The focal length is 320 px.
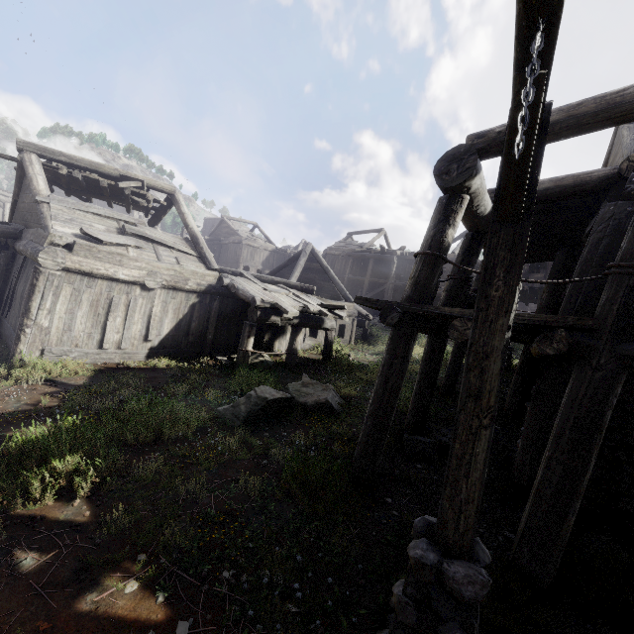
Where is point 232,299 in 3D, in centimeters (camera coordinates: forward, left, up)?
(1233, 329, 67)

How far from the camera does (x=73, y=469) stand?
14.9 feet

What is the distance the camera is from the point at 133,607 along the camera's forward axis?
293 centimetres

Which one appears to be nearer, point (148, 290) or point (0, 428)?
point (0, 428)

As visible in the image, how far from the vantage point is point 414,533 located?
284cm

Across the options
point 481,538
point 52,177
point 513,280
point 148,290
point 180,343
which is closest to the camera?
point 513,280

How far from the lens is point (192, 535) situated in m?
3.71

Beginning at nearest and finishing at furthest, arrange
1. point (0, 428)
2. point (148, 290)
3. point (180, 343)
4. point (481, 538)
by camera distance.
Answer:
1. point (481, 538)
2. point (0, 428)
3. point (148, 290)
4. point (180, 343)

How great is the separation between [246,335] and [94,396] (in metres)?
4.46

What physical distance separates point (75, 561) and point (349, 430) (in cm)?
533

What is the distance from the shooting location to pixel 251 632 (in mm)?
2883

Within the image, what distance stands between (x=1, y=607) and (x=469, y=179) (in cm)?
674

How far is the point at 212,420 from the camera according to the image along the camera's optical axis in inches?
272

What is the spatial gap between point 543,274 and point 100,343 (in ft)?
87.8

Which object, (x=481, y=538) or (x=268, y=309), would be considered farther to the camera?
(x=268, y=309)

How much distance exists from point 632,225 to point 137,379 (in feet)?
32.2

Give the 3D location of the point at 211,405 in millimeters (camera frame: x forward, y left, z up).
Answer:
(7664, 2551, -2144)

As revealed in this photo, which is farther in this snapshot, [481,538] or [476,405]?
[481,538]

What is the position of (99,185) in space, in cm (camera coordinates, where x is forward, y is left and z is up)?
(1224, 840, 507)

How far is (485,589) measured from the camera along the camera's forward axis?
2.31 metres

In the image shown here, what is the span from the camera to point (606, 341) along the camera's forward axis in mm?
3436

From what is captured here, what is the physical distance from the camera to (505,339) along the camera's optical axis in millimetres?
2449

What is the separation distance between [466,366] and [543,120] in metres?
1.97
